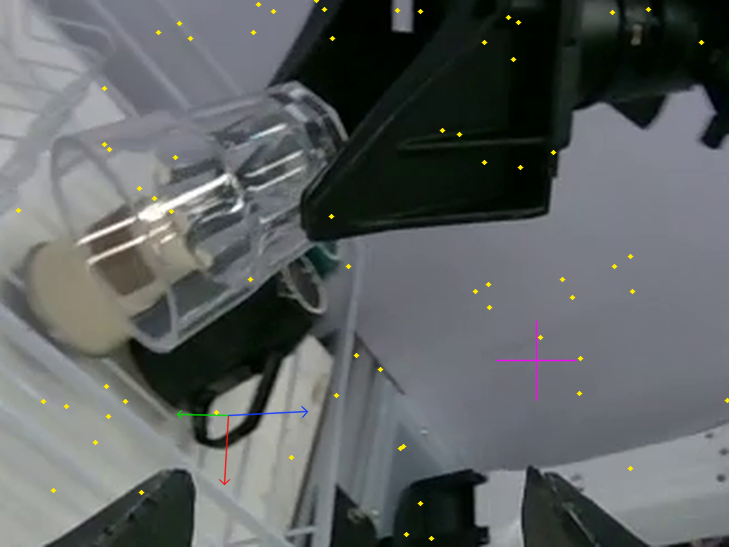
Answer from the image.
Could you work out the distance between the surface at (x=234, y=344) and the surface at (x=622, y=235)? about 0.394 meters
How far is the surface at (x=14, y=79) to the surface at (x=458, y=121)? about 0.458 meters
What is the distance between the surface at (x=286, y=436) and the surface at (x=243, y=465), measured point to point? about 0.069 meters
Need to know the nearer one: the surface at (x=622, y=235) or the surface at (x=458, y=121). the surface at (x=458, y=121)
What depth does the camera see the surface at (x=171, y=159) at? about 0.224 meters
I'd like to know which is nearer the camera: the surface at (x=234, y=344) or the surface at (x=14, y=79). the surface at (x=234, y=344)
